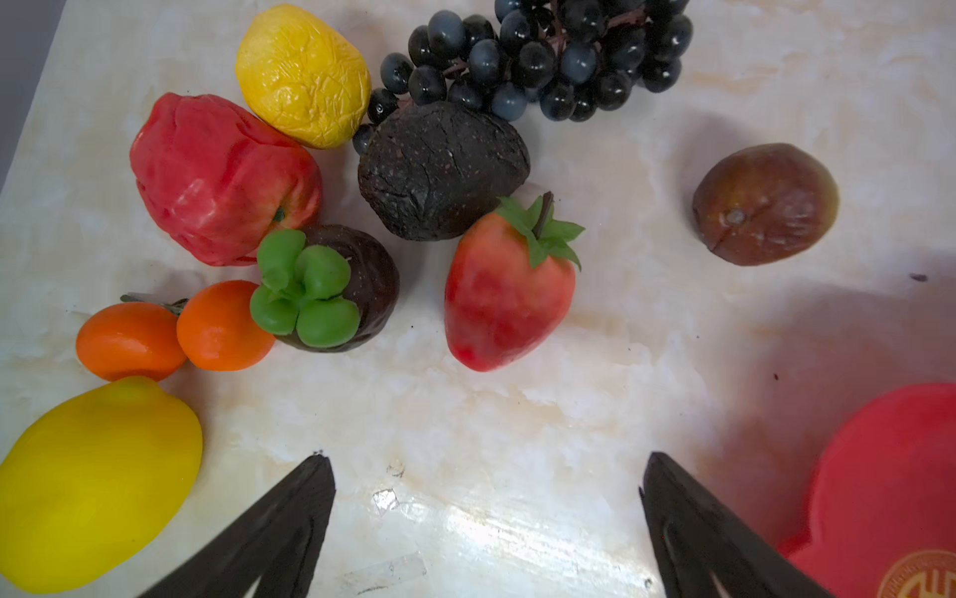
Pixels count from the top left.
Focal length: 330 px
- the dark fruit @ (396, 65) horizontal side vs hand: Left
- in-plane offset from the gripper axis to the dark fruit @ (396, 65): Left: 4.4 centimeters and up: 10.5 centimeters
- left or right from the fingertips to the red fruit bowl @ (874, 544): Right
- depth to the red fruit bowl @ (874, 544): 12.7 centimeters
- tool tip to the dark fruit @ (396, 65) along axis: 13.8 centimeters
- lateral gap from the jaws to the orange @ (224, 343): Left: 12.2 centimeters
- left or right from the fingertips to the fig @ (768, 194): Right
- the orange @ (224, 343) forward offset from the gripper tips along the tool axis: 6.7 centimeters
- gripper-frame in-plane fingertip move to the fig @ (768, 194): Right: 11.9 centimeters and up: 5.7 centimeters
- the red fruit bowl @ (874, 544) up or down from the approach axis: Down
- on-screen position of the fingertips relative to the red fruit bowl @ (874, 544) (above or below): Above
